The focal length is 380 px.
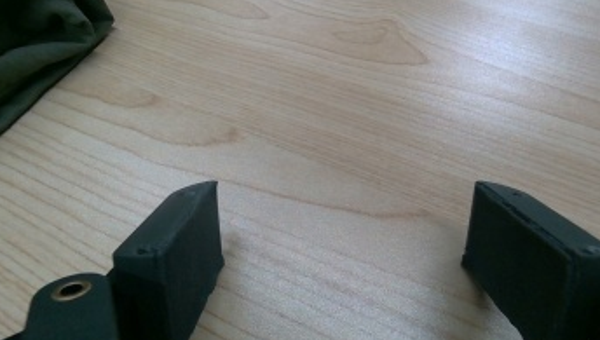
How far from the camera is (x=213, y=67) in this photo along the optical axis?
14.8cm

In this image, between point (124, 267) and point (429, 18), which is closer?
point (124, 267)

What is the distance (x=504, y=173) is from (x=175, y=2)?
15.0cm

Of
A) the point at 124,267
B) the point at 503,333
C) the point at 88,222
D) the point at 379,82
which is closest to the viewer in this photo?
the point at 124,267

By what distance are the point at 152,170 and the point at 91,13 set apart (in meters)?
0.076

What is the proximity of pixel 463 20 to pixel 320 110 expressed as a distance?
76mm

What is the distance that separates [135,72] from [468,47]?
0.129 meters

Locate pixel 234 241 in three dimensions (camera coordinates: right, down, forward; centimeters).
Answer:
(-1.9, 2.1, 11.0)

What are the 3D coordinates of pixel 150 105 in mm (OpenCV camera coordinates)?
(-54, -23, 139)

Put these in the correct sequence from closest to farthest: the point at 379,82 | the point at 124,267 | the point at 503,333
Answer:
the point at 124,267
the point at 503,333
the point at 379,82

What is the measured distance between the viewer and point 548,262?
0.061 m

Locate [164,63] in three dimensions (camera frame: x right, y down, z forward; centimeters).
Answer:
(-5.2, -4.1, 15.0)

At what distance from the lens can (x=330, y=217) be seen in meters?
0.112

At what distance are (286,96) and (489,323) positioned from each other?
0.095 metres

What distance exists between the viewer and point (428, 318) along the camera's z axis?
0.313 feet

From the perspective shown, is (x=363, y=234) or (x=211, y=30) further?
(x=211, y=30)

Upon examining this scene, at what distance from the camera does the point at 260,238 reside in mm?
110

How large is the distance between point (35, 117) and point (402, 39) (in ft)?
0.458

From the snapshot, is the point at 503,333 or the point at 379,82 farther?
the point at 379,82

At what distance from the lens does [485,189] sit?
0.267ft

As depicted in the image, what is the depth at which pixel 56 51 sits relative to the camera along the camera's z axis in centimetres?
14.2

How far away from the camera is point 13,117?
0.136m

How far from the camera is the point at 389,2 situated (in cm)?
16.4
